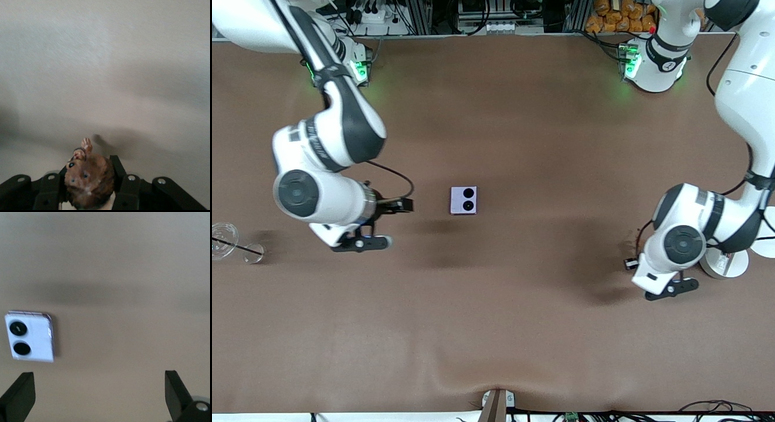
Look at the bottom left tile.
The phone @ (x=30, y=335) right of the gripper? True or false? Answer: false
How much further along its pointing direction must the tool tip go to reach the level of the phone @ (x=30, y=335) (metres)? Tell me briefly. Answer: The gripper's remaining advance to be level with the phone @ (x=30, y=335) is 0.189 metres.
